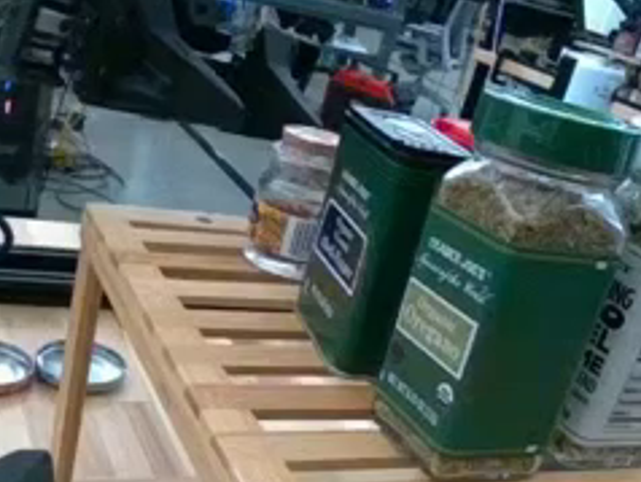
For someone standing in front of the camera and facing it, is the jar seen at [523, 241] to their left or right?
Left
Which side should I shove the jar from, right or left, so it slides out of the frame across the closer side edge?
Left
